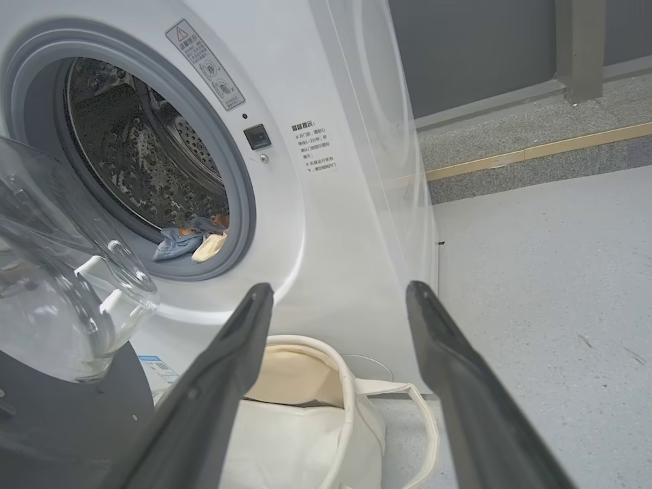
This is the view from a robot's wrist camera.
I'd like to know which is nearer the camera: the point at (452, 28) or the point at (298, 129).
The point at (298, 129)
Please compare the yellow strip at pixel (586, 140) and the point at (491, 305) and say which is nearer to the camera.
The point at (491, 305)
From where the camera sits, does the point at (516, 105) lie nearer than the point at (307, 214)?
No
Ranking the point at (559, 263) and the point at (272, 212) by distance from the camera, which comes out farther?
The point at (559, 263)
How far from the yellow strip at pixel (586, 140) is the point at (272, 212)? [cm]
85.7cm
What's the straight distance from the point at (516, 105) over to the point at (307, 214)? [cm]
95.0cm
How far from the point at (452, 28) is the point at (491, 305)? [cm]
78.1cm
